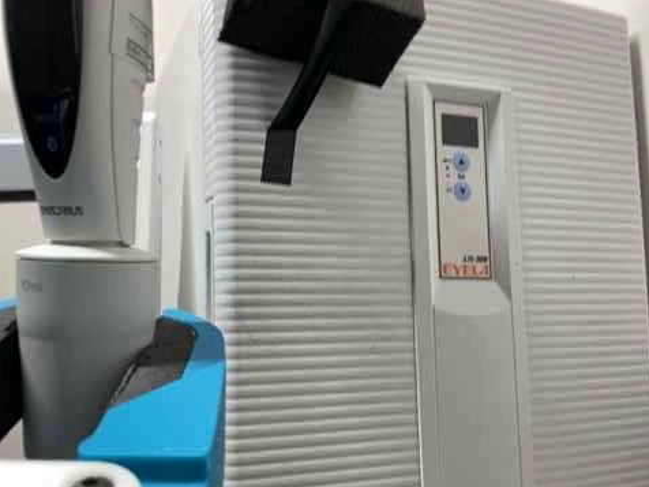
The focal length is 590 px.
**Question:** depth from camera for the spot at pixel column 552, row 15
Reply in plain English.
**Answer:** The range from the camera to the spot at pixel column 552, row 15 is 0.408m.

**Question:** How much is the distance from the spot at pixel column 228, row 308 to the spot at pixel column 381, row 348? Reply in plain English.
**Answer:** Straight-line distance, the spot at pixel column 228, row 308 to the spot at pixel column 381, row 348: 0.094m.

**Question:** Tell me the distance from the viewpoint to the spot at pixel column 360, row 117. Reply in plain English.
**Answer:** Along the camera's viewing axis, the spot at pixel column 360, row 117 is 0.366m out.

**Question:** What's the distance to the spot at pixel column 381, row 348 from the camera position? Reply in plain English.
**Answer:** In this image, the depth of the spot at pixel column 381, row 348 is roughly 0.356m.

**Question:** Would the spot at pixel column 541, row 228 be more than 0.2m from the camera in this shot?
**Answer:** yes

